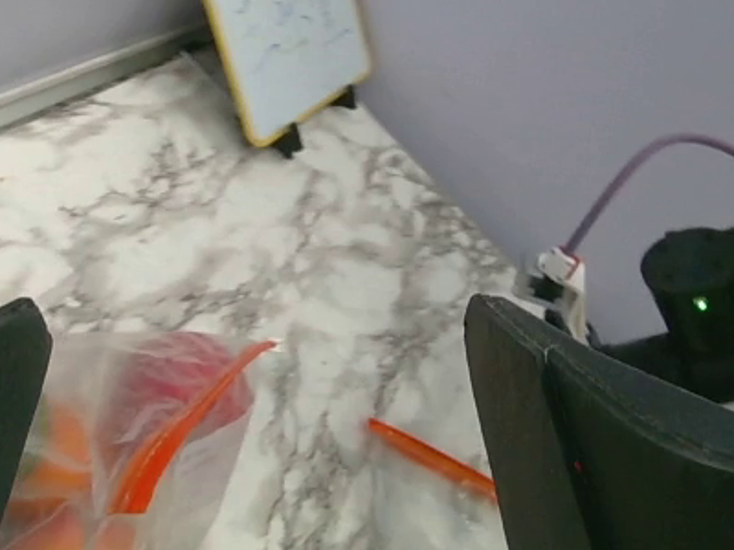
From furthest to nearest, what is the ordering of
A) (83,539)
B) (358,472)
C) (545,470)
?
1. (358,472)
2. (83,539)
3. (545,470)

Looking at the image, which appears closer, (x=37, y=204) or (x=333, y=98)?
(x=37, y=204)

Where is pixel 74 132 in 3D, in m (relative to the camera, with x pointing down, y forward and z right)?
(-0.120, 0.578, -0.247)

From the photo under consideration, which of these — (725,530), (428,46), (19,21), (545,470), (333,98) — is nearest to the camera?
(725,530)

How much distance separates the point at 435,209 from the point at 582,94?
0.216m

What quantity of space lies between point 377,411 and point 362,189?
0.862 ft

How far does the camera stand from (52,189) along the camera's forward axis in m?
0.538

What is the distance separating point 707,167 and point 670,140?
53 mm

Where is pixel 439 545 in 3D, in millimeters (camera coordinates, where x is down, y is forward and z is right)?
(221, 615, 58)

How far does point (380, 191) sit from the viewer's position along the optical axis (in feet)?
2.681

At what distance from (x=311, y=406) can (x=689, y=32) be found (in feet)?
1.846

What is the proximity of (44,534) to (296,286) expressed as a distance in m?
0.345

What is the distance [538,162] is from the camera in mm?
913

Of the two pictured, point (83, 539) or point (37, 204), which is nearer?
point (83, 539)

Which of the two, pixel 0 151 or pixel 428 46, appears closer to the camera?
pixel 0 151

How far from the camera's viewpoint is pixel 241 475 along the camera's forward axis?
52.5cm

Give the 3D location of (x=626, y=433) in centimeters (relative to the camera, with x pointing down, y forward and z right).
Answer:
(1.8, 8.7, 2.9)

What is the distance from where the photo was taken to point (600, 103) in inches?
33.56

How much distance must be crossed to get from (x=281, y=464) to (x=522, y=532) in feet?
1.470

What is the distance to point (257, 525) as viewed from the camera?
0.515 metres

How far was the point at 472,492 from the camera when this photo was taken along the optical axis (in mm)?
670

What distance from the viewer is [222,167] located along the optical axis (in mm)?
673

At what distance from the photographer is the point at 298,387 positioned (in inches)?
23.62
